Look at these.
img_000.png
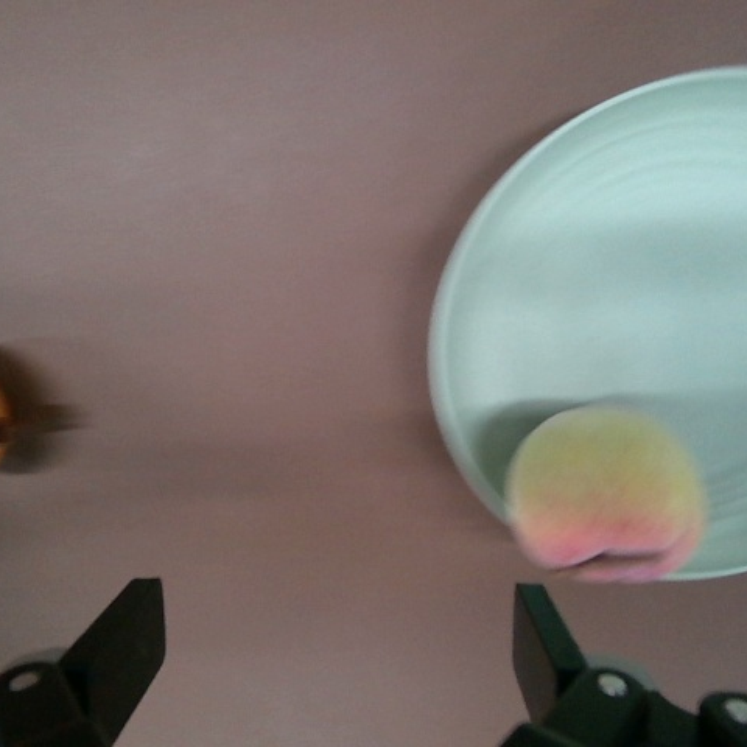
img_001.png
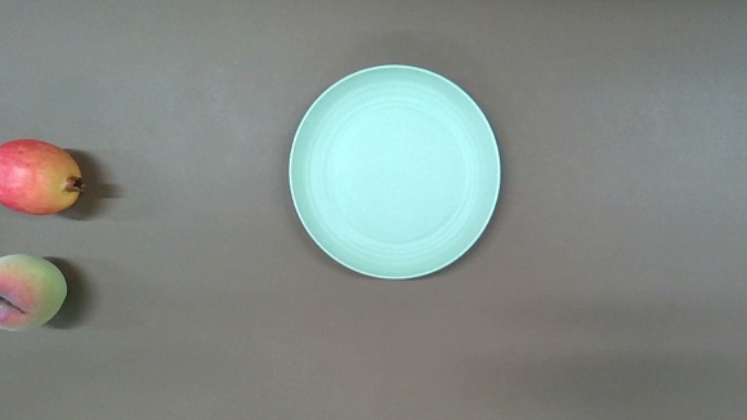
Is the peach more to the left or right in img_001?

left

